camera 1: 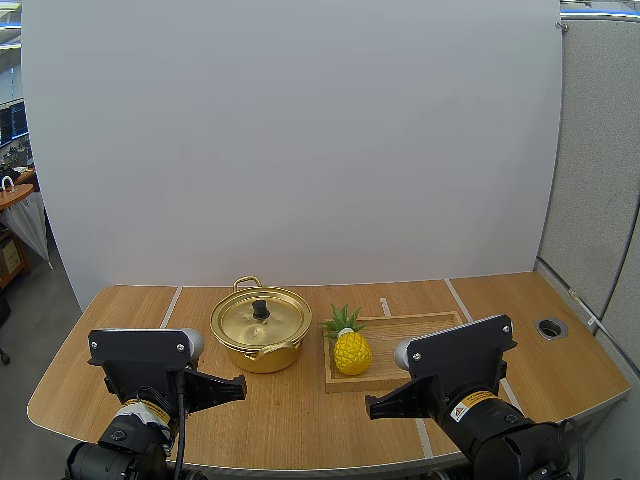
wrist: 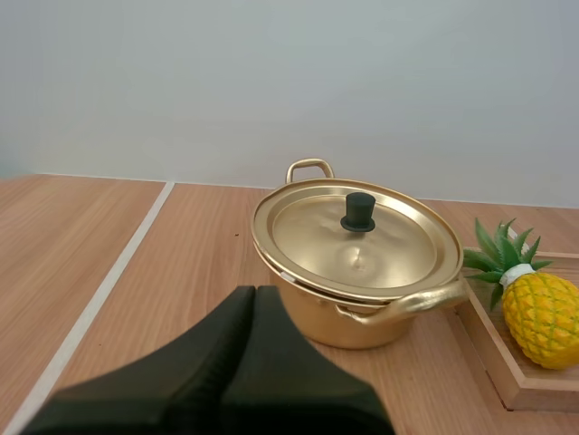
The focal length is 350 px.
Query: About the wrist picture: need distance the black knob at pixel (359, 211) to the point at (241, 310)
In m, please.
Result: 0.188 meters
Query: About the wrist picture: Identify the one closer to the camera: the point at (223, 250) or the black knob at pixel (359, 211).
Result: the black knob at pixel (359, 211)
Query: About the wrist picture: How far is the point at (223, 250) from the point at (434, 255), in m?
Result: 0.208 meters
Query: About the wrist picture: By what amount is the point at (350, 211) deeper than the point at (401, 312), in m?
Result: 0.069 meters
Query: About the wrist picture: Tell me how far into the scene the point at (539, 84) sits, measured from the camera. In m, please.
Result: 0.424 meters
